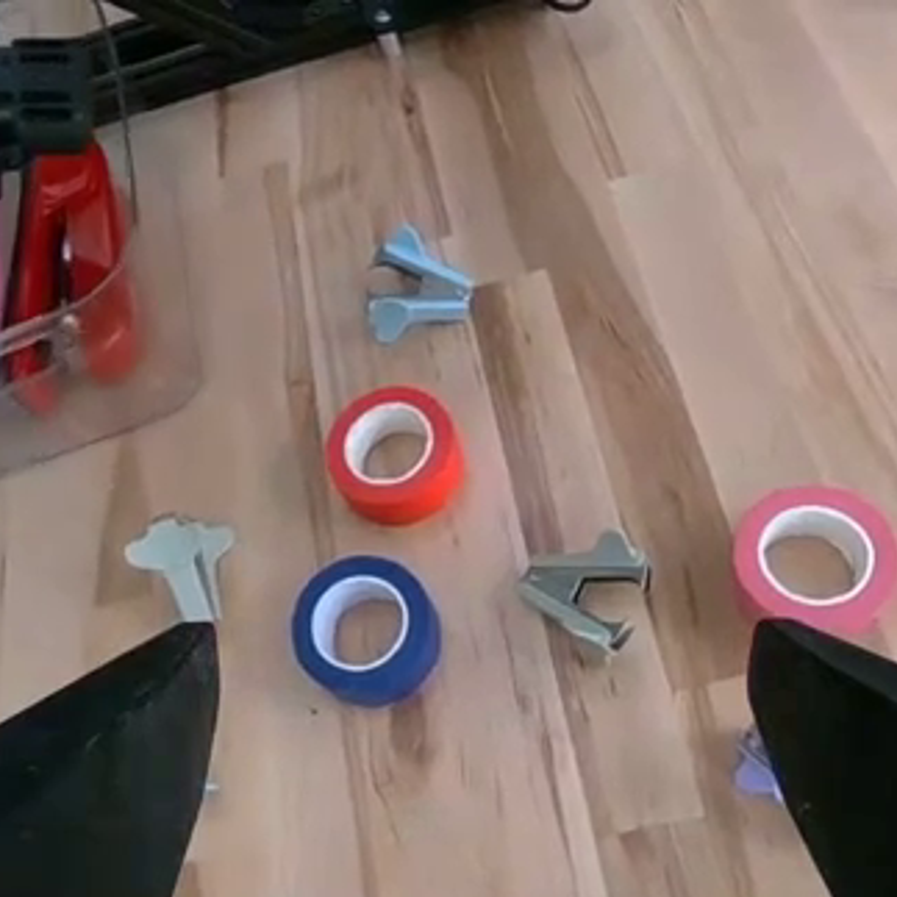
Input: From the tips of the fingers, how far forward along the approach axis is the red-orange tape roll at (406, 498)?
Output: The red-orange tape roll at (406, 498): 290 millimetres.
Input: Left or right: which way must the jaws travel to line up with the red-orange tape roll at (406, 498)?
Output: Going by the photo, left.
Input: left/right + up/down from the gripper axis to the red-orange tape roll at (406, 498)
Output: Move 14 millimetres to the left and 88 millimetres down.
